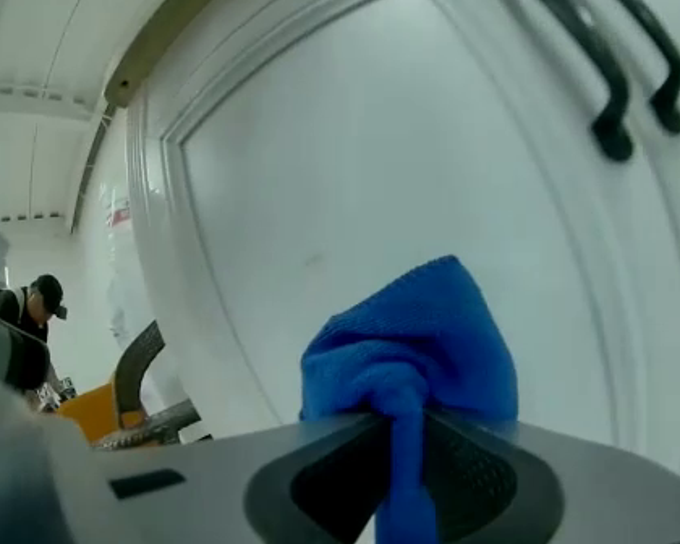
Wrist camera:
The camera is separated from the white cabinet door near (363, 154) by 10.3 centimeters.
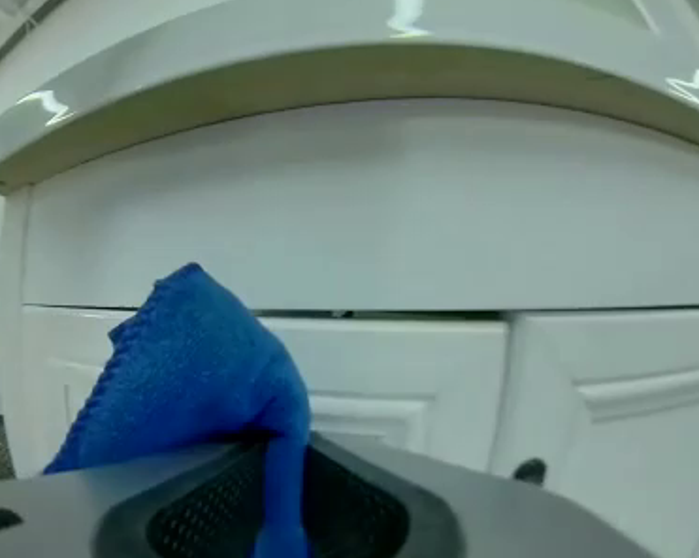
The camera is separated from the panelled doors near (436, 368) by 10.7 centimeters.
